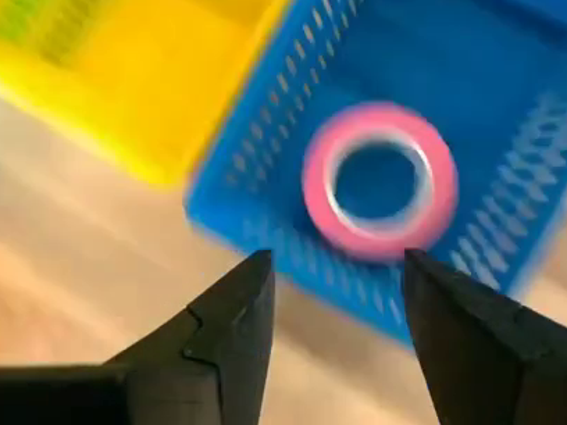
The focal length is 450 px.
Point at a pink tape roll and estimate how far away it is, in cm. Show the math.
Location: (374, 239)
Edges: (307, 209), (449, 154)
Size in the image = √((449 − 307)² + (209 − 154)²) = 152 px
Real size ≈ 6.0 cm
Distance = focal length × real size ÷ size in the image = 450 × 6.0 ÷ 152 = 17.8 cm
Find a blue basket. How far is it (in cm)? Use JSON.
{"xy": [492, 31], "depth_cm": 20.4}
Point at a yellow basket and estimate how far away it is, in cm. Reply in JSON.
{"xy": [109, 29], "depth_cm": 22.3}
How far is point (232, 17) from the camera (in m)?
0.218
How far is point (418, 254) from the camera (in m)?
0.100
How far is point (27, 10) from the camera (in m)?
0.192
